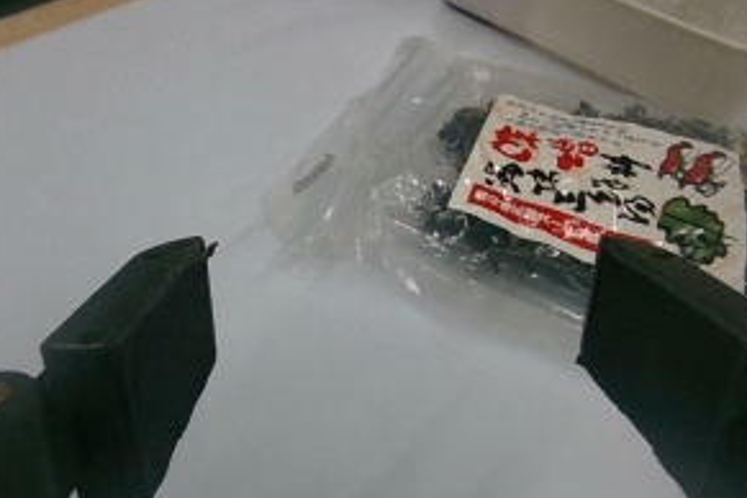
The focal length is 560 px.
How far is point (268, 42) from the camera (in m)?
0.35
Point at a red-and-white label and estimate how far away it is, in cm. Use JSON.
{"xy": [594, 183], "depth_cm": 25.0}
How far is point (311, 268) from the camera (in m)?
0.24
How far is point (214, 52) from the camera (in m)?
0.34
